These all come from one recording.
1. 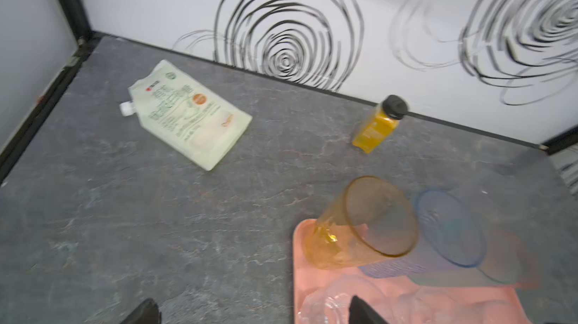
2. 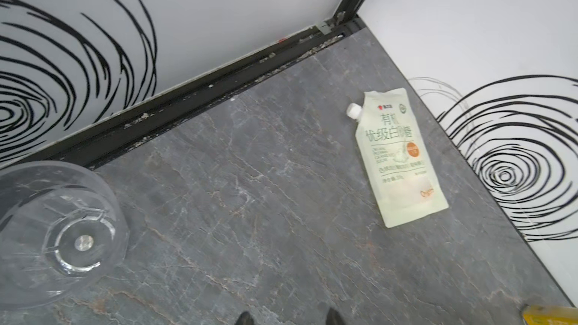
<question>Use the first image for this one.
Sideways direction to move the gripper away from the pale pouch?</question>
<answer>right</answer>
